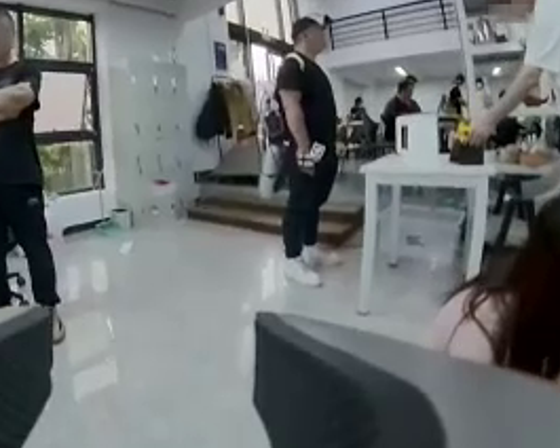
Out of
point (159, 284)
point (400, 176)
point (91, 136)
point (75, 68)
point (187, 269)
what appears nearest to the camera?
point (400, 176)

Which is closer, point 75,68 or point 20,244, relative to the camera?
point 20,244

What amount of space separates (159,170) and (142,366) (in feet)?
8.330

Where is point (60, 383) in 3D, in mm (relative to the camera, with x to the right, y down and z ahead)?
(-827, 716, 1077)

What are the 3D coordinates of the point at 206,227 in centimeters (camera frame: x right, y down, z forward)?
(-78.8, 4.8, 347.1)

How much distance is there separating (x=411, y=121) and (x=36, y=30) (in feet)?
11.916

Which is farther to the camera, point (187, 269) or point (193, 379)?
point (187, 269)

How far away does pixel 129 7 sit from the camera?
3.100 metres

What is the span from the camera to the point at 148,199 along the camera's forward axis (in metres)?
3.264

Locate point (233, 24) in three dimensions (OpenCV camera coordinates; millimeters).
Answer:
(-618, -3521, 5004)

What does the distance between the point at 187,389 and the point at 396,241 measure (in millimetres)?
1823

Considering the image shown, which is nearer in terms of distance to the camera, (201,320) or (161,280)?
(201,320)

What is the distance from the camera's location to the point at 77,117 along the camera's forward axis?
10.028ft

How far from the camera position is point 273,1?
238.70 inches

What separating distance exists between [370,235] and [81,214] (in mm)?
2901

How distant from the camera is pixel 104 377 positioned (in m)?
1.188

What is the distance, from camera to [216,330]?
1643mm

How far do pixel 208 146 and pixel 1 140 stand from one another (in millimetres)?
3631

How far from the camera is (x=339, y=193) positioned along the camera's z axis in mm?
3871

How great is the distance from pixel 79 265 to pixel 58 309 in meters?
0.731

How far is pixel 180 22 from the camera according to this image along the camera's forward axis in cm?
385.6

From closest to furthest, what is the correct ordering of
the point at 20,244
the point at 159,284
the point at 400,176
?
the point at 20,244
the point at 400,176
the point at 159,284

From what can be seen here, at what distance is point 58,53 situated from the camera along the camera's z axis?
8.591 ft
